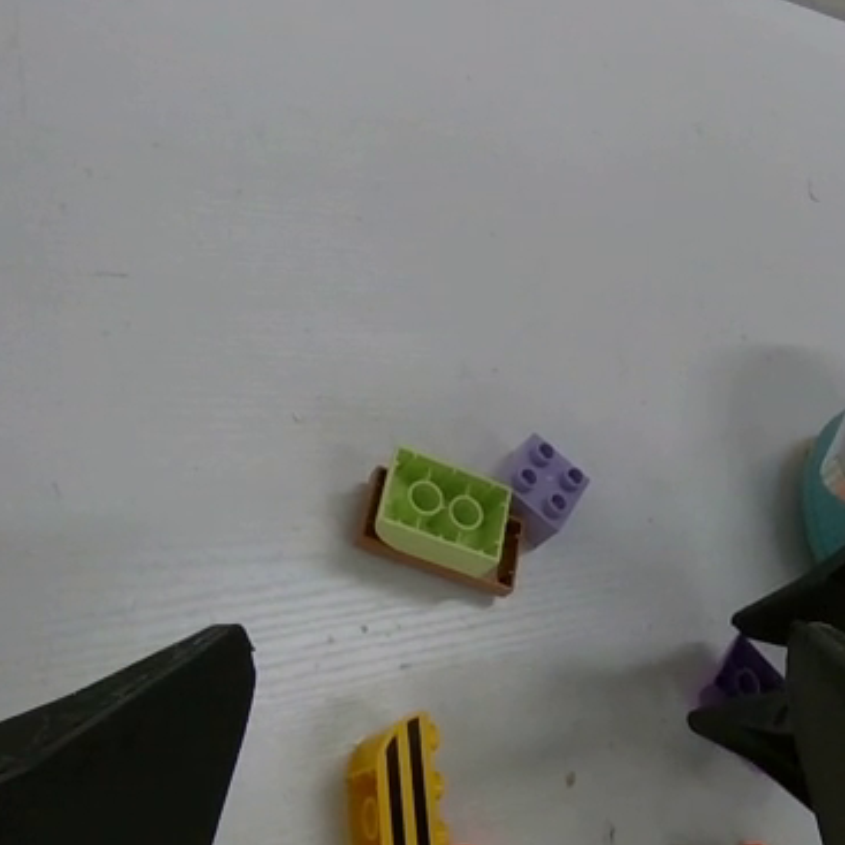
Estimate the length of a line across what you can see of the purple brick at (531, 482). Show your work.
Physical span ≈ 3.5 cm
Opposite edges: (508, 458), (568, 519)
Span in the image = √((568 − 508)² + (519 − 458)²) = 86 px
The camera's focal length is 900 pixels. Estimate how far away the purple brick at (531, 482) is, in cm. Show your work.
Distance from the camera = focal length × physical span ÷ span in the image = 900 × 3.5 ÷ 86 = 36.6 cm
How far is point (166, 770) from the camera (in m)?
0.120
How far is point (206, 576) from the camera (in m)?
0.306
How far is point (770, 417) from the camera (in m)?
0.484
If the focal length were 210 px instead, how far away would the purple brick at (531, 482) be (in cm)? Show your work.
Distance from the camera = focal length × physical span ÷ span in the image = 210 × 3.5 ÷ 86 = 8.5 cm
